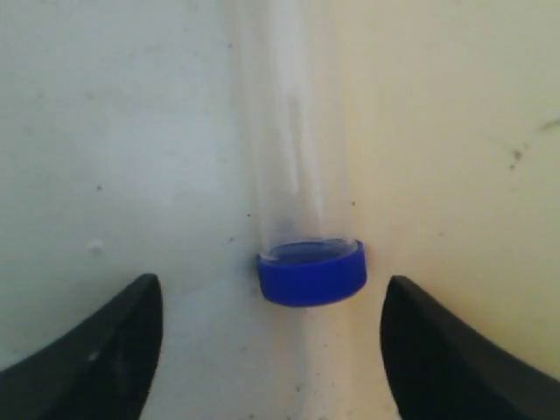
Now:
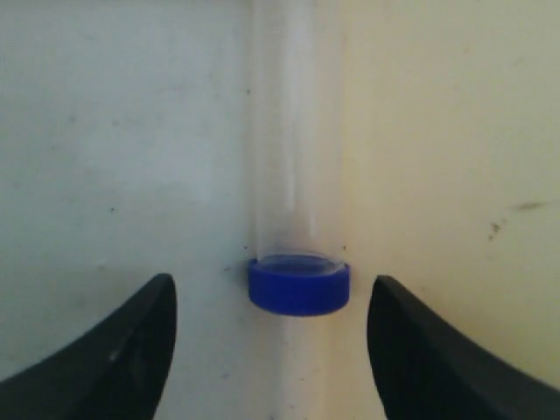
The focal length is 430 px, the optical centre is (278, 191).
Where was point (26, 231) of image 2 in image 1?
[13, 226]
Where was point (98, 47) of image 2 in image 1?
[55, 18]
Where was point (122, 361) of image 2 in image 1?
on the gripper
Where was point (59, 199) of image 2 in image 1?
[42, 189]
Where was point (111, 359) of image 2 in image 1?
on the gripper
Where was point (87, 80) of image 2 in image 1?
[49, 56]
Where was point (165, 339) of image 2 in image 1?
on the gripper
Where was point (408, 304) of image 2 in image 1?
on the gripper
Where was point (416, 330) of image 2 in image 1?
on the gripper
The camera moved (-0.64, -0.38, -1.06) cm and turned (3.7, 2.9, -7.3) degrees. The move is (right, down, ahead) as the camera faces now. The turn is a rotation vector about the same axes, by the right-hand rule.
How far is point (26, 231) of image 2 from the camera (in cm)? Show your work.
Same point in image 1: (13, 226)
Lens distortion: small
With the camera's turn undone = (13, 226) rotated by (-3.7, -2.9, 7.3) degrees = (-24, 219)
Disparity in x = -24 − 26 = -50 px
Pixels from centre = -24 − 278 = -302 px
Depth = (focal length × move right − pixels from centre × move ahead) / disparity = (430 × (-0.64) − (-302) × (-1.06)) / (-50) = (-275.2 − 320.12) / (-50) = -595.32 / (-50) = 11.9 cm
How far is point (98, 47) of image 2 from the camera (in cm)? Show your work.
Same point in image 1: (55, 18)
Lens distortion: small
With the camera's turn undone = (55, 18) rotated by (-3.7, -2.9, 7.3) degrees = (55, 17)
Disparity in x = 55 − 98 = -43 px
Pixels from centre = 55 − 278 = -223 px
Depth = (focal length × move right − pixels from centre × move ahead) / disparity = (430 × (-0.64) − (-223) × (-1.06)) / (-43) = (-275.2 − 236.38) / (-43) = -511.58 / (-43) = 11.9 cm
